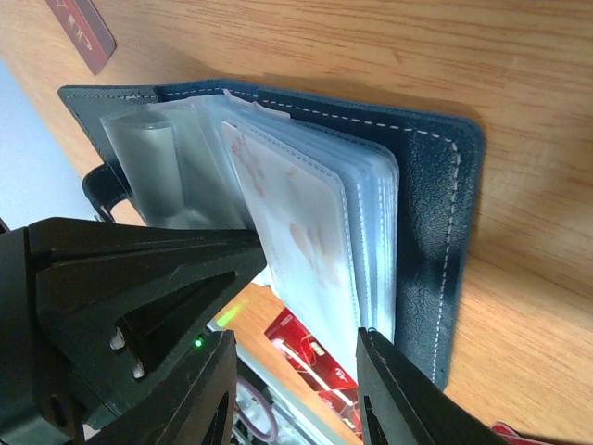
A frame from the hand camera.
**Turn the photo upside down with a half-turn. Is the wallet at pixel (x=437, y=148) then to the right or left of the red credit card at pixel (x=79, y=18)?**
Left.

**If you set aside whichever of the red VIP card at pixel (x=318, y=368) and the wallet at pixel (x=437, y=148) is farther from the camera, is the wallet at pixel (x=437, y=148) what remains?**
Yes.

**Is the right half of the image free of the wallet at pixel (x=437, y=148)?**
No.

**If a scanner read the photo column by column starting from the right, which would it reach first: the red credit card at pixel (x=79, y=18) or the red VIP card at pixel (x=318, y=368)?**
The red VIP card.

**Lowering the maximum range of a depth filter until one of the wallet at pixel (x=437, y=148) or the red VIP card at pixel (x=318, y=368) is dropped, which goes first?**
The red VIP card.

